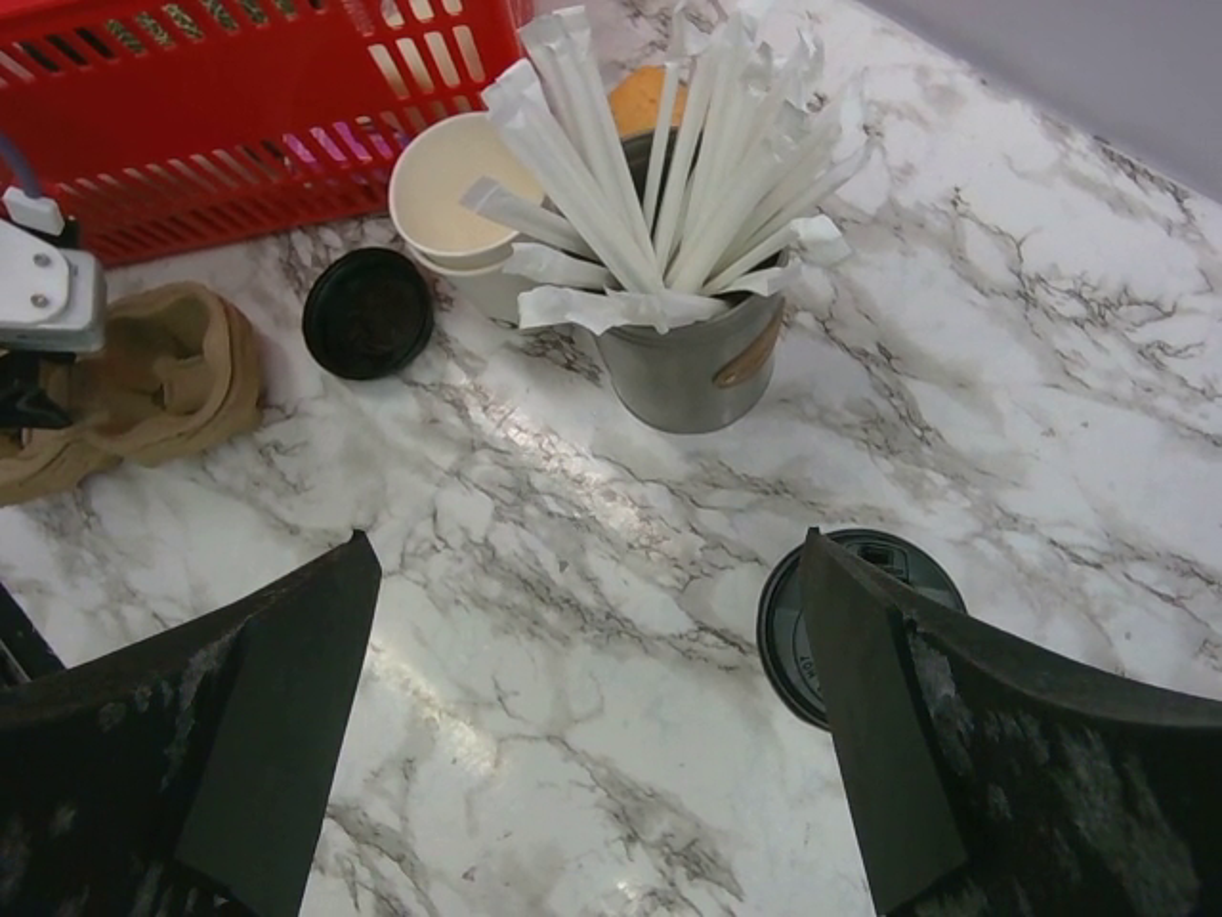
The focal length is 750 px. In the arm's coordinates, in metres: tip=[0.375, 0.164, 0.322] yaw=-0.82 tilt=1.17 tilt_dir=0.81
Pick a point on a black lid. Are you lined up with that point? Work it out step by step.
Black lid: at (367, 323)
Where the gripper would land if it went straight down: (680, 645)
Error right in the picture ≈ -0.206 m
Error up in the picture ≈ 0.216 m
Picture right, in the arm's axes = (cos(yaw), sin(yaw)) = (cos(-0.82), sin(-0.82)) = (0.682, -0.731)
Picture up, in the arm's axes = (-sin(yaw), cos(yaw)) = (0.731, 0.682)
Move = error right × picture right + error up × picture up = -0.206 × (0.682, -0.731) + 0.216 × (0.731, 0.682) = (0.017, 0.298) m
Goal = tip + move = (0.375, 0.164) + (0.017, 0.298) = (0.392, 0.462) m
Distance to move = √(0.017² + 0.298²) = 0.298 m
Lined up (within 0.02 m)? 0.298 ≥ 0.02, so no
